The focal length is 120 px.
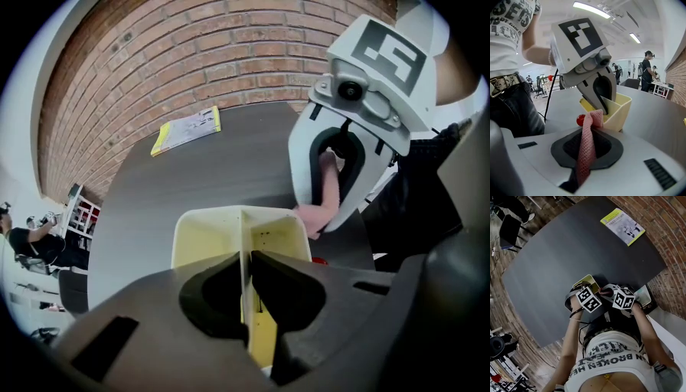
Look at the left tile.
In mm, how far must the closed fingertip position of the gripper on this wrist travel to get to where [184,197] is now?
190

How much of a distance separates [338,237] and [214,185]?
9.60 inches

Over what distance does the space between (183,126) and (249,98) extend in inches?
11.01

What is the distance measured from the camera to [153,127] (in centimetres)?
42.7

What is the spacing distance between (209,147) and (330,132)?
286 millimetres

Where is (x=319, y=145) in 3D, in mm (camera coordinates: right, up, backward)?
(66, 44, -89)

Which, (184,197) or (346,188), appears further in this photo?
(184,197)

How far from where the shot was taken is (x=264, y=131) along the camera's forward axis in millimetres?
293

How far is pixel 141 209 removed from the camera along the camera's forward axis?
0.772 feet

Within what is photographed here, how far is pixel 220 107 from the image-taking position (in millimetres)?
408

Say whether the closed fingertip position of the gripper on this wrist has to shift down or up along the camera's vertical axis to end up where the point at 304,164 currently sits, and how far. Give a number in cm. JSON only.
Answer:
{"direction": "up", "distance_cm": 8.0}

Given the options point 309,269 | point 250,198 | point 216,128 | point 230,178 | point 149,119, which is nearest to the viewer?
point 309,269

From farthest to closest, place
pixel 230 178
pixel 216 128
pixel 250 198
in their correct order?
1. pixel 216 128
2. pixel 230 178
3. pixel 250 198

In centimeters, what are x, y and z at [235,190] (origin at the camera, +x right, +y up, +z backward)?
(-2.0, 0.8, -21.9)

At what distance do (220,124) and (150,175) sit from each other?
277 mm

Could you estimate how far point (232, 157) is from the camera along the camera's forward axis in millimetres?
263

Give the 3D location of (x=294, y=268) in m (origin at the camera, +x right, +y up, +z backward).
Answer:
(0.030, -0.046, -0.061)

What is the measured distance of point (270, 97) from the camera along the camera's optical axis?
0.384 m

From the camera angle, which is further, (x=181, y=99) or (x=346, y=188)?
(x=181, y=99)

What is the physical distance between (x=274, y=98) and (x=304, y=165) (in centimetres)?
47.5

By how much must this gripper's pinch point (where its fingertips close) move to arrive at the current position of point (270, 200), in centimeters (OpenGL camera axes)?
(3.5, 4.3, -8.9)

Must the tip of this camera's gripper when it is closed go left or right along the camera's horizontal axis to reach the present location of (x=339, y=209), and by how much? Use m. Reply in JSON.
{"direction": "right", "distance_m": 0.076}

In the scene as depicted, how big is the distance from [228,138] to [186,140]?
0.480 ft

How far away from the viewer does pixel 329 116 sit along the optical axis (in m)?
0.078

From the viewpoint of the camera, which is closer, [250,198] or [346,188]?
[346,188]

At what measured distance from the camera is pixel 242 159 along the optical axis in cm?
25.4

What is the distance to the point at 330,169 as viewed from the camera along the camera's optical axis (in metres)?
0.096
